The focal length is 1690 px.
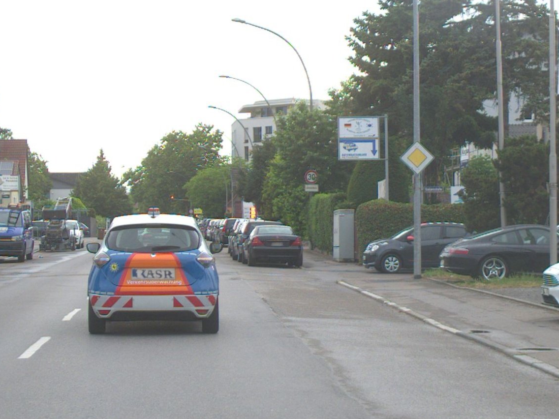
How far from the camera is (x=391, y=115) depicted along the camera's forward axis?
52.4 m

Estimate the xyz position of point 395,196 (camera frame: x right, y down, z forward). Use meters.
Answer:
(3.55, -0.39, 51.78)

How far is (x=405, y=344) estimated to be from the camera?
20.1 meters

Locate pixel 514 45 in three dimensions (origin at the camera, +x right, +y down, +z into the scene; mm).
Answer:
(7379, -5121, 53387)

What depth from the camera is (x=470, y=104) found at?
53871mm

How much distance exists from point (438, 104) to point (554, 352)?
34481mm

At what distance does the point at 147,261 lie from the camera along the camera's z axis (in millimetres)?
20946

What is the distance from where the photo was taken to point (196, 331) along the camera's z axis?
842 inches

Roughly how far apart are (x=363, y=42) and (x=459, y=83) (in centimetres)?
771

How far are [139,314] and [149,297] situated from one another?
0.24 meters

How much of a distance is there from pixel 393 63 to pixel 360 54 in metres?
5.20

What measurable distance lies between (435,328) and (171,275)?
427 cm

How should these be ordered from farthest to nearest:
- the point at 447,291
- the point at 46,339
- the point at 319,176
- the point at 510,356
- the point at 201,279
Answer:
1. the point at 319,176
2. the point at 447,291
3. the point at 201,279
4. the point at 46,339
5. the point at 510,356

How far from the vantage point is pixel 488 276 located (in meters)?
36.2

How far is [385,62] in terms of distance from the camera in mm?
59878

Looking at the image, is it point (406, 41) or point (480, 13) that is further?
point (406, 41)

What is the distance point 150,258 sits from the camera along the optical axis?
823 inches

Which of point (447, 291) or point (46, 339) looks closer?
point (46, 339)

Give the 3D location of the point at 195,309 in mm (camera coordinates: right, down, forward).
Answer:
(-1042, 1231, 20962)

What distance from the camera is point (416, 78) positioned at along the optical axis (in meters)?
60.2

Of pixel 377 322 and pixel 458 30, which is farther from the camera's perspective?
pixel 458 30

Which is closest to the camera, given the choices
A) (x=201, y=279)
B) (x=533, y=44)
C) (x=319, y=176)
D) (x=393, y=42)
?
(x=201, y=279)

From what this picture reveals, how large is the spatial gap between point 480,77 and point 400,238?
279 inches
